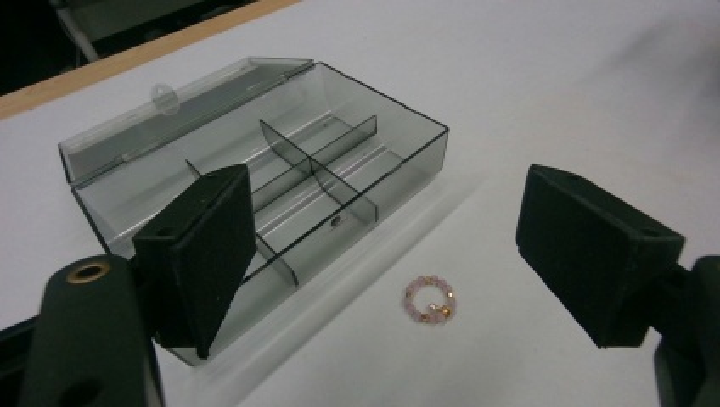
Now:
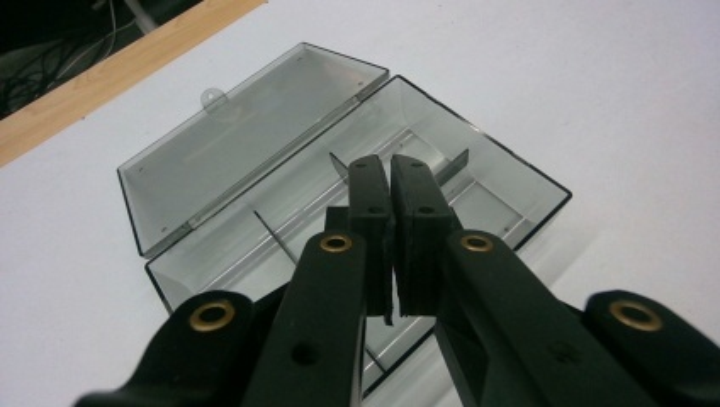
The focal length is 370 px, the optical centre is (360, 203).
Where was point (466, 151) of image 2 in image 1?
[373, 117]
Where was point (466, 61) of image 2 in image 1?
[383, 72]
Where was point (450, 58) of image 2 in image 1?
[371, 70]
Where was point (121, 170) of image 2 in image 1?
[61, 144]
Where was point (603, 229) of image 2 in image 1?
[487, 178]
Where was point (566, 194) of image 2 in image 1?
[442, 128]
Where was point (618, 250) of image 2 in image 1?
[499, 191]
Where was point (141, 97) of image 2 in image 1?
[93, 95]
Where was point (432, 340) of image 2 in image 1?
[339, 262]
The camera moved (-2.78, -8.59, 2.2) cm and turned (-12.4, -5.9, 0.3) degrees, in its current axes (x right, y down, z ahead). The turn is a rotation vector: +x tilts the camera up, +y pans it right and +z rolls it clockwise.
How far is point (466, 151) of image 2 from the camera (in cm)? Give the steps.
In image 1: (373, 117)
Lens distortion: small
Corrected for the turn = (373, 117) rotated by (12.4, 5.9, -0.3) degrees = (413, 25)
Disparity in y = 25 − 151 = -126 px
Pixels from centre = 25 − 203 = -178 px
Depth = (focal length × move down − pixels from centre × move ahead) ÷ disparity = (370 × (-8.59) − (-178) × 2.2) ÷ (-126) = (-3178.3 − (-391.6)) ÷ (-126) = -2786.7 ÷ (-126) = 22.1 cm
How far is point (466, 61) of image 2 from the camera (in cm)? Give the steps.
In image 1: (383, 72)
Lens distortion: small
Corrected for the turn = (383, 72) rotated by (12.4, 5.9, -0.3) degrees = (426, -30)
Disparity in y = -30 − 61 = -91 px
Pixels from centre = -30 − 203 = -233 px
Depth = (focal length × move down − pixels from centre × move ahead) ÷ disparity = (370 × (-8.59) − (-233) × 2.2) ÷ (-91) = (-3178.3 − (-512.6)) ÷ (-91) = -2665.7 ÷ (-91) = 29.3 cm
